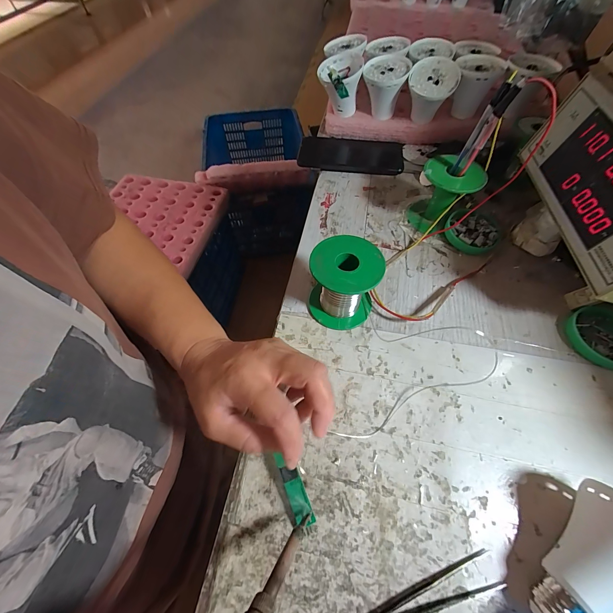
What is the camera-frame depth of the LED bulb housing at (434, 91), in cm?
41.6
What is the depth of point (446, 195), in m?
0.324
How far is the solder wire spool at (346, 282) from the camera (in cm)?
28.7
